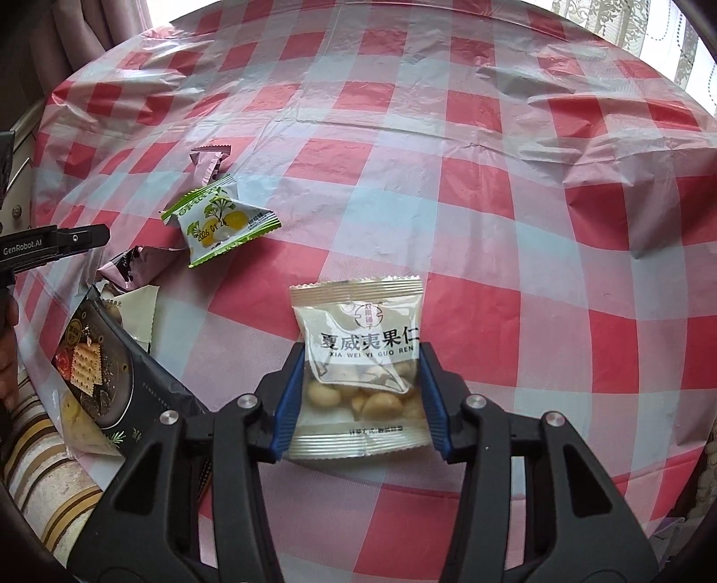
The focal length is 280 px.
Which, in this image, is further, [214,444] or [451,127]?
[451,127]

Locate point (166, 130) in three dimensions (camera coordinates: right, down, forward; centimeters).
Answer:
(-26.8, -20.5, 26.7)

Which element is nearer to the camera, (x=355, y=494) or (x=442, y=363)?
(x=355, y=494)

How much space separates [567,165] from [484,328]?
0.600ft

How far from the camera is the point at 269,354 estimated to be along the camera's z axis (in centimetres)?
13.1

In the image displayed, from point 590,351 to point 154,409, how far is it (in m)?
0.243

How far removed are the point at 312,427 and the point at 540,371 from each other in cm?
12.0

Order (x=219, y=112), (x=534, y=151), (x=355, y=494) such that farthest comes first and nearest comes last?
1. (x=219, y=112)
2. (x=534, y=151)
3. (x=355, y=494)

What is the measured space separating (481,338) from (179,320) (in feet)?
0.561

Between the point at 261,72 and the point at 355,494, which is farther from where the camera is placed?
the point at 261,72

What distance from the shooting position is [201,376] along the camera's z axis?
12.4cm

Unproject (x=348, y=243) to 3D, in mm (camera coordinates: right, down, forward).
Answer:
(-8, -22, 163)

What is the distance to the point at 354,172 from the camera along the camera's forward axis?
19.4 centimetres

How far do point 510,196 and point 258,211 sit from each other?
177 mm

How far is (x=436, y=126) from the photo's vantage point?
0.219m

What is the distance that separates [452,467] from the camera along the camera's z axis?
0.338ft

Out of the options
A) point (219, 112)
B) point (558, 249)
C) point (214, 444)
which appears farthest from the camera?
point (219, 112)

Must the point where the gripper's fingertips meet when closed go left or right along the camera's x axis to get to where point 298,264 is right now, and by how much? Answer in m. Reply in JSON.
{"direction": "left", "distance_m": 0.037}

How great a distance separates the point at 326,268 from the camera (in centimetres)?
15.5

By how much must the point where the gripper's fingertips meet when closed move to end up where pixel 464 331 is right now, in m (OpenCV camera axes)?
(0.052, -0.010, 0.007)

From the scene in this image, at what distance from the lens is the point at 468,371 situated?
0.126 metres

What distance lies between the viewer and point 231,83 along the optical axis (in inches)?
11.61

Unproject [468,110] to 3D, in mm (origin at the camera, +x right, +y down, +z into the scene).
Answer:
(108, -171, 226)

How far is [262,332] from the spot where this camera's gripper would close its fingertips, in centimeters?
5.4

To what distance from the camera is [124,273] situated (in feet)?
0.470

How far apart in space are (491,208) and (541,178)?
0.251ft

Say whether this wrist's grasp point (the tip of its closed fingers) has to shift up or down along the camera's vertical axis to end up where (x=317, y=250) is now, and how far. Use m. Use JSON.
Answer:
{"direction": "up", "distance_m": 0.054}
